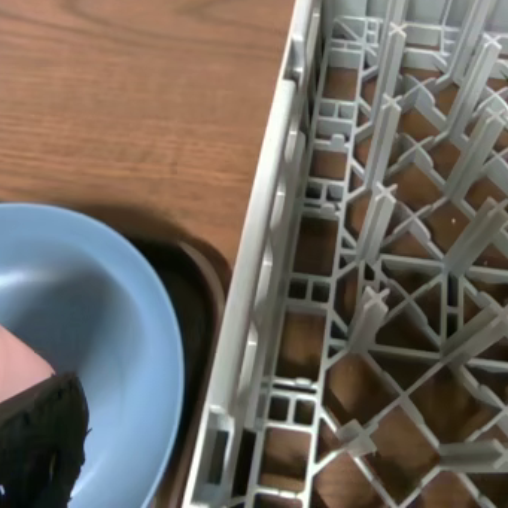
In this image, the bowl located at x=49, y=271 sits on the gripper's left.
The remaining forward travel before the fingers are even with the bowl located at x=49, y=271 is 17.8 centimeters.
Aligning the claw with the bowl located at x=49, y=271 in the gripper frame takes 15.9 centimeters to the left and 6.6 centimeters down.
